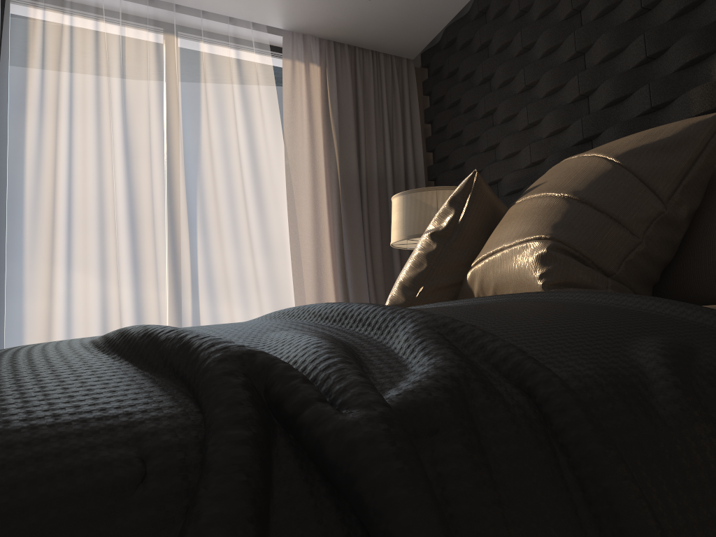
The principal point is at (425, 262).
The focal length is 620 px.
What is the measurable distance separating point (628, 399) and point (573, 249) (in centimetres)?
85

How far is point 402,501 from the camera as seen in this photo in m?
0.24

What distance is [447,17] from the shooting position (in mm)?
3775

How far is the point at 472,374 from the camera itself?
0.33m

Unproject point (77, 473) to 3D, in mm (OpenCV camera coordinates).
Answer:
(-132, 80, 233)

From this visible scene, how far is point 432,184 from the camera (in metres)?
4.29

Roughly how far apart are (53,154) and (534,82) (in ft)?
7.90

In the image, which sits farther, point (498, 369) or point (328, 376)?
point (498, 369)

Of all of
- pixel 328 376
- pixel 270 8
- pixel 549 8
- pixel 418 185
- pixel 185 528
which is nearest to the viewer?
pixel 185 528

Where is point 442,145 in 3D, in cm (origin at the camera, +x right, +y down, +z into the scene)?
(11, -75, 395)

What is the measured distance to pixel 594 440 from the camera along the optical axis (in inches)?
12.1

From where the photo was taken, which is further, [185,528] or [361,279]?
[361,279]

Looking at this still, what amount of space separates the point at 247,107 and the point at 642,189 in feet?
9.76

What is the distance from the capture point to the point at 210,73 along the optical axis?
3594 mm

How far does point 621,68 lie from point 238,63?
2291 millimetres

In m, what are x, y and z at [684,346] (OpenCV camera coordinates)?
(0.18, 0.06, 0.43)

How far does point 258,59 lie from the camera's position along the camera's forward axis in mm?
3774

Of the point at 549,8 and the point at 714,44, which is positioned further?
the point at 549,8

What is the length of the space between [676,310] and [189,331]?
0.41 m

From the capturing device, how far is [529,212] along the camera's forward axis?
1.31 m

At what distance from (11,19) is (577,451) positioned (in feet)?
12.1

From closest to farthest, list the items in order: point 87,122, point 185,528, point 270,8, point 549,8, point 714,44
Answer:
point 185,528 < point 714,44 < point 549,8 < point 87,122 < point 270,8

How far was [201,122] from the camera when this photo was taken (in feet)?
11.4
